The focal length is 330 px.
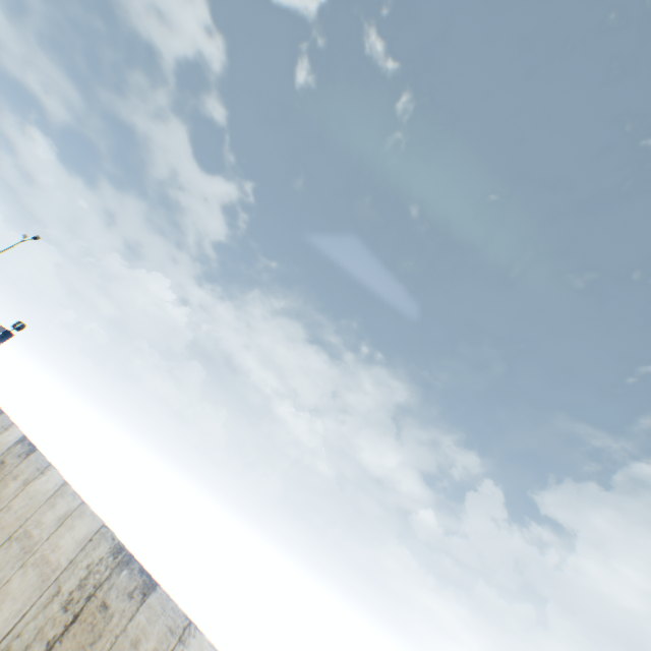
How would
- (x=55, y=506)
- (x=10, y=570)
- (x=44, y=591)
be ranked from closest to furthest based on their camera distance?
(x=44, y=591), (x=10, y=570), (x=55, y=506)

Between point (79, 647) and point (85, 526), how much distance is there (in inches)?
103

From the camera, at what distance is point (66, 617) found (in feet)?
23.0

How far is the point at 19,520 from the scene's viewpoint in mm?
9102

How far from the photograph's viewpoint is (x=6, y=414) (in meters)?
12.8

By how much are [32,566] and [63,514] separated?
1.16 meters

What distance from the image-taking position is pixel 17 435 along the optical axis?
11711 mm

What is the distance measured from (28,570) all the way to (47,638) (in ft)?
6.37

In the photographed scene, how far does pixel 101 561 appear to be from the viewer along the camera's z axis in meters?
7.70

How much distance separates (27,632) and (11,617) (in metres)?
0.70

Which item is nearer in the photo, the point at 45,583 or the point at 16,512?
the point at 45,583

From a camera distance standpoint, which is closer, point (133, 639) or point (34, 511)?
point (133, 639)

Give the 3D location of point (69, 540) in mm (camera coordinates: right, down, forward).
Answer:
(-6515, 5479, 8289)

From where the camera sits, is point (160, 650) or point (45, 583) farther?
point (45, 583)

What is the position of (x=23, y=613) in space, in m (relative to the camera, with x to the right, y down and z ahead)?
(-6.76, 6.46, 7.30)

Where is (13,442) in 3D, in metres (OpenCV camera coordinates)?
(-11.01, 4.15, 11.49)

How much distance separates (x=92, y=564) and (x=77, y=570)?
0.35m

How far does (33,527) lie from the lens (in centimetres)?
884

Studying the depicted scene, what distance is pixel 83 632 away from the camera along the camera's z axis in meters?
6.75

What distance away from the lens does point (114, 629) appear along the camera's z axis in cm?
665

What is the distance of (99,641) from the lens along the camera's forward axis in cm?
656

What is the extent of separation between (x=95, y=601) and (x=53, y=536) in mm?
2529

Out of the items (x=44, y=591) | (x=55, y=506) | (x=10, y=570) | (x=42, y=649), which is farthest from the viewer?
(x=55, y=506)
